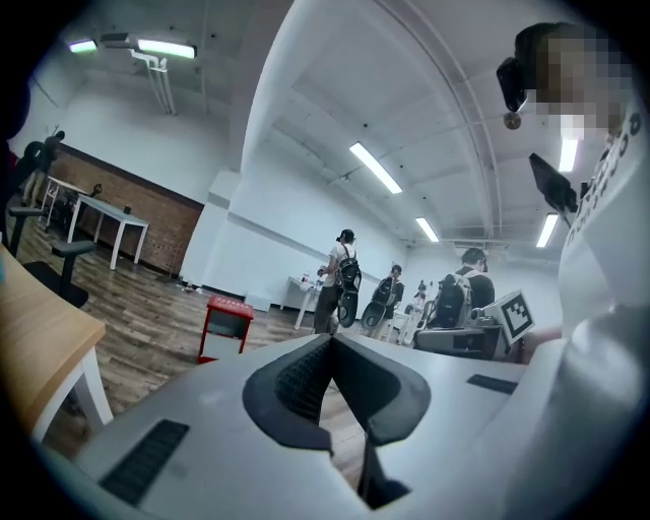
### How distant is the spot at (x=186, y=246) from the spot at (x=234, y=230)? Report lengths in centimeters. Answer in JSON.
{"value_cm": 92.6}

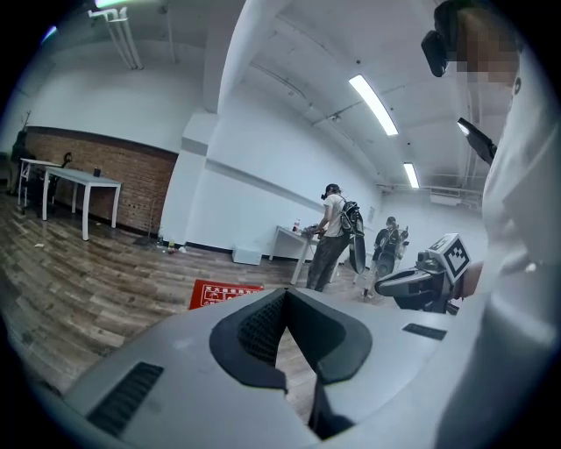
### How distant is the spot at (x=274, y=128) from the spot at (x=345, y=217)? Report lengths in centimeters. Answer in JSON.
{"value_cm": 205.5}

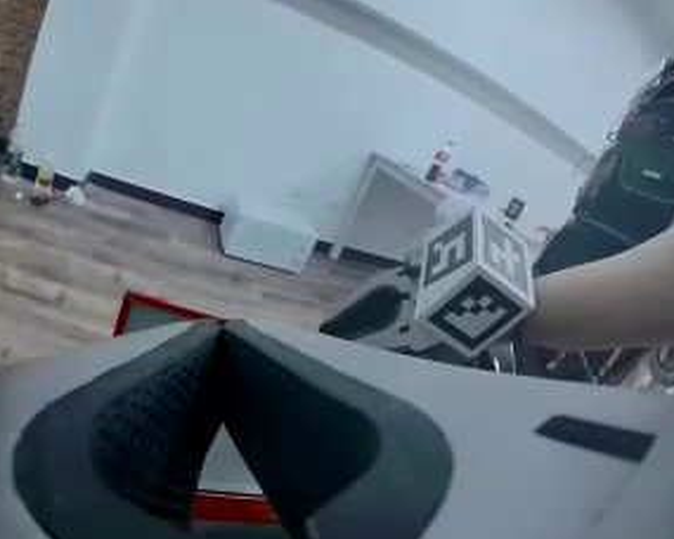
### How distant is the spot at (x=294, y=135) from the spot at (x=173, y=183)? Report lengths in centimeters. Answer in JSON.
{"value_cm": 75.8}

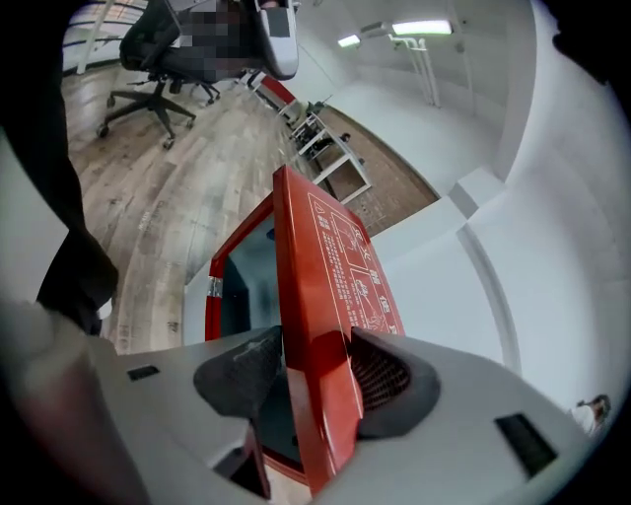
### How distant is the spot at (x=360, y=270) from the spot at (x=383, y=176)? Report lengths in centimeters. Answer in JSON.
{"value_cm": 267.6}

